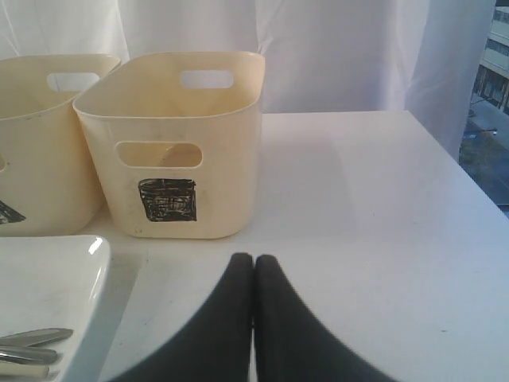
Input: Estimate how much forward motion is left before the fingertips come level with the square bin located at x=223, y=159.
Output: Moving straight along its axis, the tool tip reaches the level of the square bin located at x=223, y=159 after 0.210 m.
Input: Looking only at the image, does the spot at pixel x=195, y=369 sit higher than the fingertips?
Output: No.
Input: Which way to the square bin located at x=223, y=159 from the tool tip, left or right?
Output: The lateral correction needed for the square bin located at x=223, y=159 is to the left.
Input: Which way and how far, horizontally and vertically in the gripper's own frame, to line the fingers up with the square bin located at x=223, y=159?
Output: Aligning the claw with the square bin located at x=223, y=159 in the gripper's frame takes 0.022 m left and 0.030 m down.
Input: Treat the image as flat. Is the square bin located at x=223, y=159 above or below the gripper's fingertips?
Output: In the image, the square bin located at x=223, y=159 is above the gripper's fingertips.
